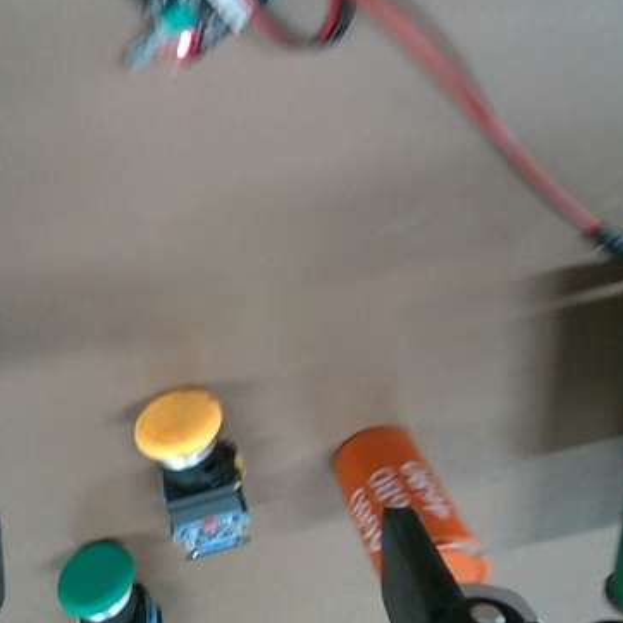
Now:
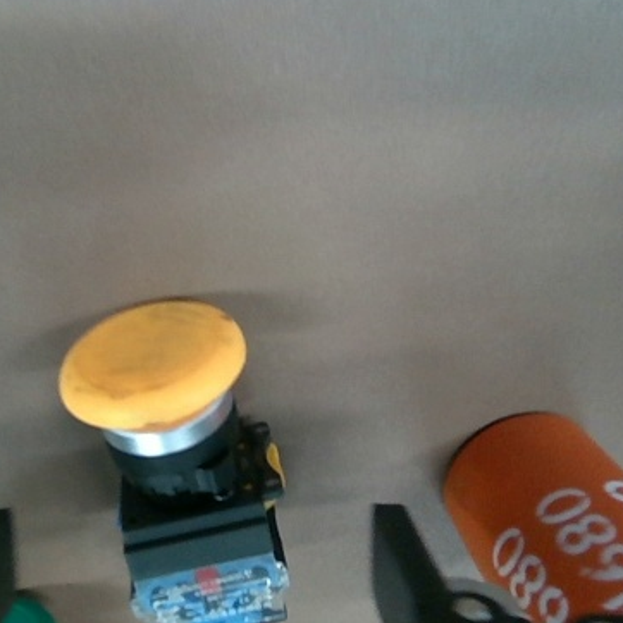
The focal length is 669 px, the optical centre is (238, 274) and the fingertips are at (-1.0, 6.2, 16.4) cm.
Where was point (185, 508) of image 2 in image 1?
[196, 490]
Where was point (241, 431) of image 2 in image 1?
[222, 449]
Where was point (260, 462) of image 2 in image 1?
[232, 465]
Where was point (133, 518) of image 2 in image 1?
[170, 496]
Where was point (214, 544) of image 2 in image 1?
[212, 506]
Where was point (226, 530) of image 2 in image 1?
[217, 499]
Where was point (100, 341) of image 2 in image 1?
[152, 415]
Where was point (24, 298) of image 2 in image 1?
[111, 394]
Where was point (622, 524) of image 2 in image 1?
[405, 484]
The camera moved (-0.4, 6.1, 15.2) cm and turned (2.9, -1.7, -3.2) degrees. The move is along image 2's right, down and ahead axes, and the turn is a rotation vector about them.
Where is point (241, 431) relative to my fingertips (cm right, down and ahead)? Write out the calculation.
Match in image 1: (222, 449)
Lens distortion: small
Corrected for the turn = (222, 449) rotated by (-2.9, 1.7, 3.2) degrees = (231, 485)
Shift in y = 485 - 431 = 54 px
Pixels from centre = 485 - 274 = 211 px
Depth = (focal length × move down - pixels from centre × move ahead) / shift = (669 × 6.1 - 211 × 15.2) / 54 = (4080.9 - 3207.2) / 54 = 873.7 / 54 = 16.2 cm
Right of the camera = (x - centre x) × depth / focal length = (241 - 238) × 16.2 / 669 = 0.1 cm
Down from the camera = (y - centre y) × depth / focal length = (431 - 274) × 16.2 / 669 = 3.8 cm
Offset = (right, down, depth) - fingertips = (0.1, 3.8, 16.2) - (-1.0, 6.2, 16.4) = (1.1, -2.4, -0.2) cm
Would the fingertips close on that exact spot? no
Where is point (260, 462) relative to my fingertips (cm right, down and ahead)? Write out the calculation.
Match in image 1: (232, 465)
Lens distortion: small
Corrected for the turn = (232, 465) rotated by (-2.9, 1.7, 3.2) degrees = (240, 502)
Shift in y = 502 - 462 = 40 px
Pixels from centre = 502 - 274 = 228 px
Depth = (focal length × move down - pixels from centre × move ahead) / shift = (669 × 6.1 - 228 × 15.2) / 40 = (4080.9 - 3465.6) / 40 = 615.3 / 40 = 15.4 cm
Right of the camera = (x - centre x) × depth / focal length = (260 - 238) × 15.4 / 669 = 0.5 cm
Down from the camera = (y - centre y) × depth / focal length = (462 - 274) × 15.4 / 669 = 4.3 cm
Offset = (right, down, depth) - fingertips = (0.5, 4.3, 15.4) - (-1.0, 6.2, 16.4) = (1.5, -1.9, -1.0) cm
Would the fingertips close on that exact spot? no
